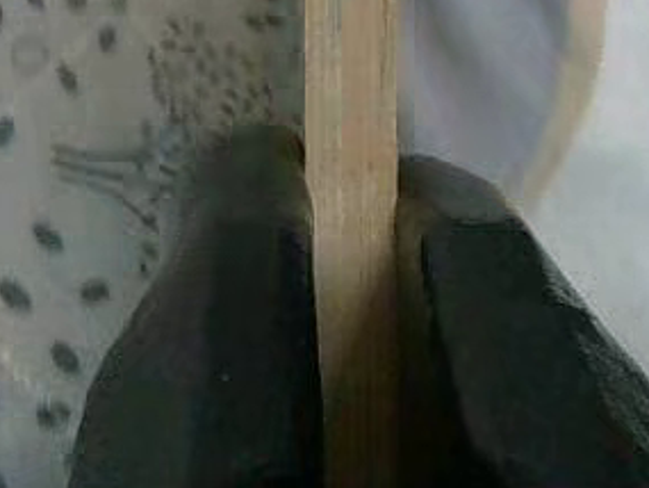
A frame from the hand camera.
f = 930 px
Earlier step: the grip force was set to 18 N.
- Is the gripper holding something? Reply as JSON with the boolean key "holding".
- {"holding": true}
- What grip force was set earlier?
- 18 N
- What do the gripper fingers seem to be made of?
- Rubber or plastic
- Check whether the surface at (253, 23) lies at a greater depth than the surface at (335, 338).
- Yes
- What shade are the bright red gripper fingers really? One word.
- Black
